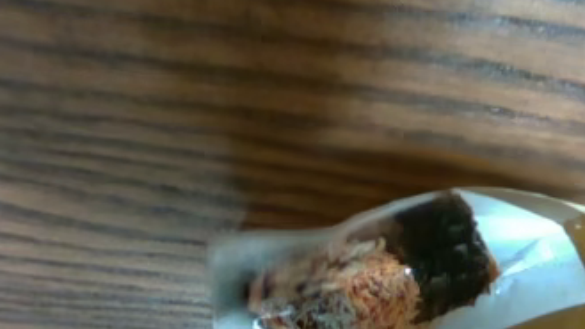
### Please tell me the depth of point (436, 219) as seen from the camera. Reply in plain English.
Somewhere near 89 mm.

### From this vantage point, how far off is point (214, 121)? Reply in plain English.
88 mm or so.

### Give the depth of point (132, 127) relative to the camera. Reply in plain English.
About 90 mm.

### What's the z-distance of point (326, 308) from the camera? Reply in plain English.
It's 94 mm away.

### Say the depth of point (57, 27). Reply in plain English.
I'd say 85 mm.

